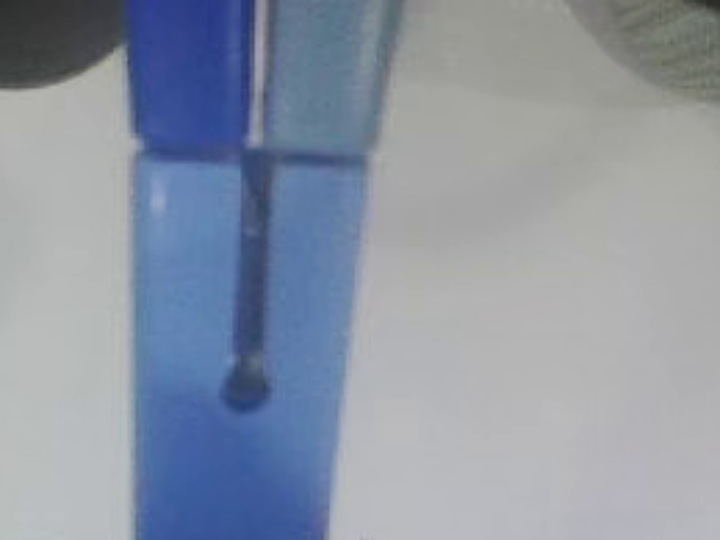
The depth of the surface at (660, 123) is 40 cm.
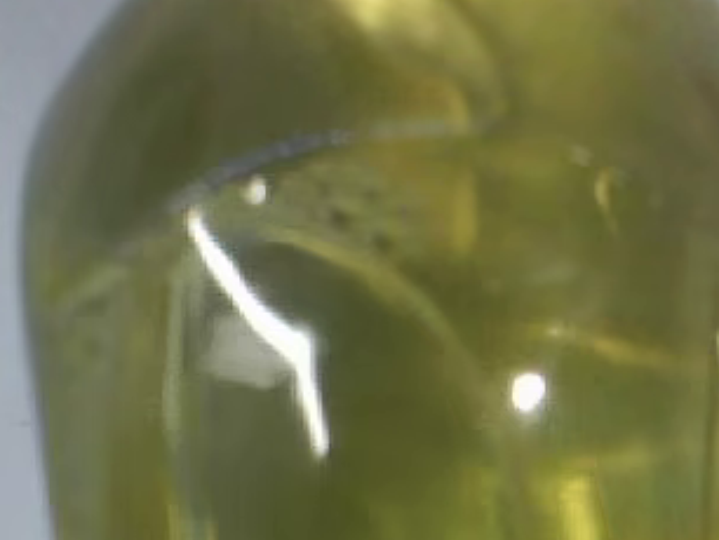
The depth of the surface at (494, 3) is 13 cm.
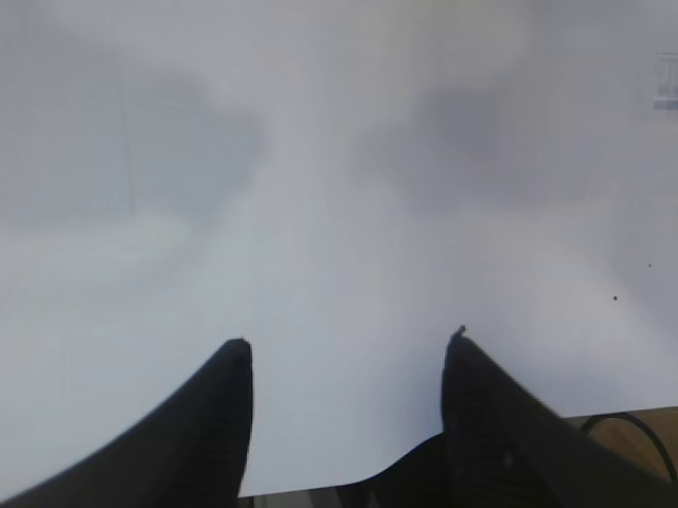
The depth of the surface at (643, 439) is 34 cm.
